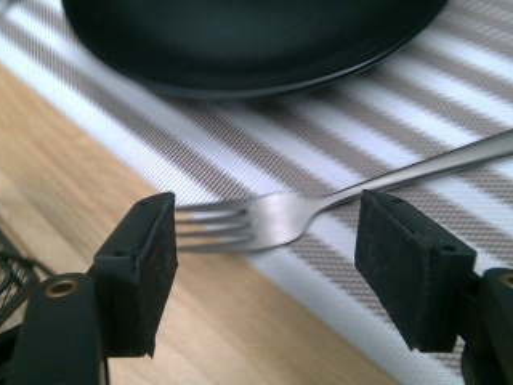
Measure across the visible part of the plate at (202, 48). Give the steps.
True size ≈ 14.0 cm
Edge pixels: (88, 49), (398, 49)
Apparent size = 398 - 88 = 310 px
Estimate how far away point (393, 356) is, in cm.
12.6
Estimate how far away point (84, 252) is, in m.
0.159
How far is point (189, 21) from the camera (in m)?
0.193
